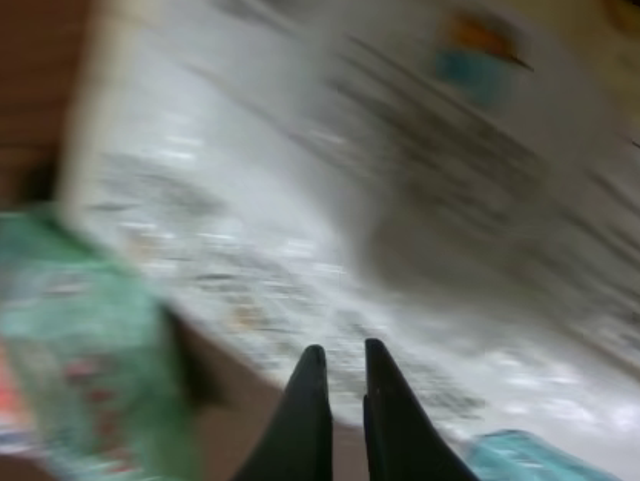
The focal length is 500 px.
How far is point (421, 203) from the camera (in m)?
0.136
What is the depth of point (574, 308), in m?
0.129
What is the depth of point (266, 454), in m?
0.061
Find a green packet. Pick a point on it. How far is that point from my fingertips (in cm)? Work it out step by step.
Where the fingertips would meet: at (332, 388), depth ≈ 9.5 cm
Green packet: at (77, 317), depth ≈ 16.5 cm
Forward = object depth − fingertip depth = 16.5 − 9.5 = 7.0 cm
Right of the fingertips ≈ -8.5 cm
Down from the fingertips ≈ 0.2 cm
Total distance = √(forward² + right² + down²) = √(7.0² + (-8.5)² + 0.2²) = 11.0 cm
